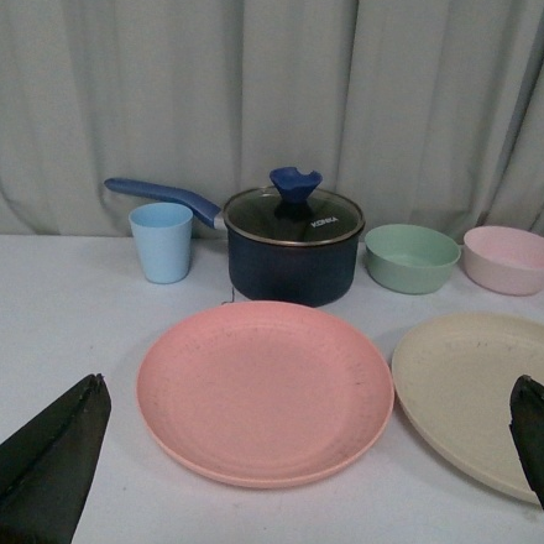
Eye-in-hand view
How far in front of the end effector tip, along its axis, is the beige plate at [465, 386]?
About 27.0 cm along the axis.
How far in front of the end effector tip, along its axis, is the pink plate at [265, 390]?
About 26.8 cm along the axis.
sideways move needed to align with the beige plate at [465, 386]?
My estimate is 19.0 cm to the right.
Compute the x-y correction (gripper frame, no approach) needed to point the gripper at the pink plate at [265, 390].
Go 0.2 cm to the right and 25.4 cm down.
